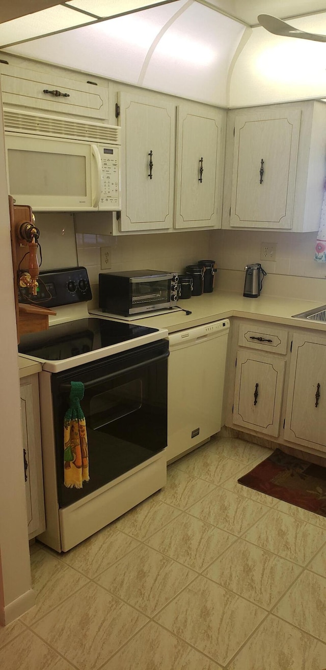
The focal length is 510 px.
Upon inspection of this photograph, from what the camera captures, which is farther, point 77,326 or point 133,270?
point 133,270

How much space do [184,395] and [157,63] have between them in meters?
1.79

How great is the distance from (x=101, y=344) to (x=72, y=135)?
953 millimetres

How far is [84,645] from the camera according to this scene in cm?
180

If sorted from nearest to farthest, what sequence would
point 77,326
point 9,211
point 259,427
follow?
point 9,211
point 77,326
point 259,427

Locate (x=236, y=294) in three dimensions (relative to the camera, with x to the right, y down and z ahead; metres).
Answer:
(0.53, -0.29, 3.69)

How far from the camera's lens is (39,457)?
2.13 meters

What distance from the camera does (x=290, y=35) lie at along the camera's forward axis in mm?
1746

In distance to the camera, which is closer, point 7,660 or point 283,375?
point 7,660

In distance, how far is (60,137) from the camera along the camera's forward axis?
2.24 meters

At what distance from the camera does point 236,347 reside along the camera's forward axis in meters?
3.19

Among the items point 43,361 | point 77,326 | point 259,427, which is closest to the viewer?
point 43,361

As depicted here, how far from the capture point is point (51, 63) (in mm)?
2201

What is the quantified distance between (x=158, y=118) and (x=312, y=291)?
4.88 feet

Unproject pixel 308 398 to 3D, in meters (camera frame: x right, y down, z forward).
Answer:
(0.83, 0.36, 2.94)

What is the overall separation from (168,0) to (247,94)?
190cm

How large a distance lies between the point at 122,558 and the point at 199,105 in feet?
8.31

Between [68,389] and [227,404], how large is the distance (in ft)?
4.96

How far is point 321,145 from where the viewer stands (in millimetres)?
3092

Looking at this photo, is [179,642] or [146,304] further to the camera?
[146,304]

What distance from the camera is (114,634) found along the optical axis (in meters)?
1.84

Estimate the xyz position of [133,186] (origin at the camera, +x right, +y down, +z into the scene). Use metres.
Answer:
(-0.16, -0.79, 2.73)

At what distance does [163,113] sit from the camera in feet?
9.23
